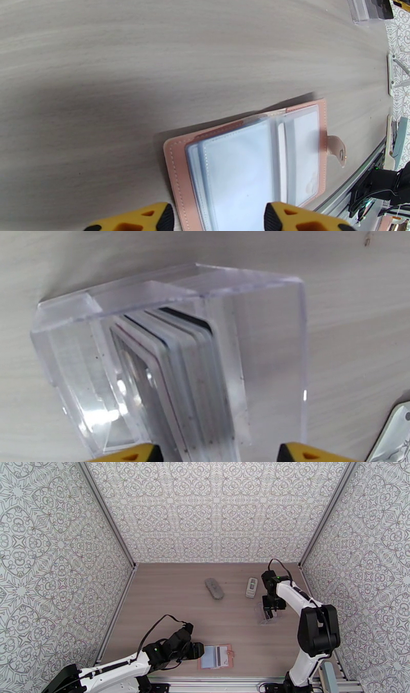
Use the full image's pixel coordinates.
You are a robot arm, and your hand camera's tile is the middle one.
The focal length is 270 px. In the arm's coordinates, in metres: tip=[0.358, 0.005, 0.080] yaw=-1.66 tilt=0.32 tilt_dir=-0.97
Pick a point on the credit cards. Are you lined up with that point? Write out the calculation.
Credit cards: pixel (188, 382)
Spot straight below the gripper: (229, 453)
Error right in the picture ~ -0.013 m
Error up in the picture ~ 0.033 m
Picture right, in the arm's axes = (cos(yaw), sin(yaw)) = (cos(-1.66), sin(-1.66)) = (-0.089, -0.996)
Picture up, in the arm's axes = (-sin(yaw), cos(yaw)) = (0.996, -0.089)
Move = error right * picture right + error up * picture up = -0.013 * (-0.089, -0.996) + 0.033 * (0.996, -0.089) = (0.034, 0.010) m
Goal = tip + move = (0.358, 0.005) + (0.034, 0.010) = (0.392, 0.015) m
Length of the move = sqrt(0.034**2 + 0.010**2) = 0.035 m
Lined up (within 0.02 m)? 0.035 >= 0.02, so no
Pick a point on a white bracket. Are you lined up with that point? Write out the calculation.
White bracket: pixel (397, 434)
Spot straight below the gripper: (229, 453)
Error right in the picture ~ 0.210 m
Error up in the picture ~ -0.111 m, after correcting for the viewing angle (in raw pixels, the point is above the landing spot)
Picture right, in the arm's axes = (cos(yaw), sin(yaw)) = (cos(-1.66), sin(-1.66)) = (-0.089, -0.996)
Picture up, in the arm's axes = (-sin(yaw), cos(yaw)) = (0.996, -0.089)
Move = error right * picture right + error up * picture up = 0.210 * (-0.089, -0.996) + (-0.111) * (0.996, -0.089) = (-0.129, -0.199) m
Goal = tip + move = (0.358, 0.005) + (-0.129, -0.199) = (0.229, -0.194) m
Length of the move = sqrt((-0.129)**2 + (-0.199)**2) = 0.237 m
Lined up (within 0.02 m)? 0.237 >= 0.02, so no
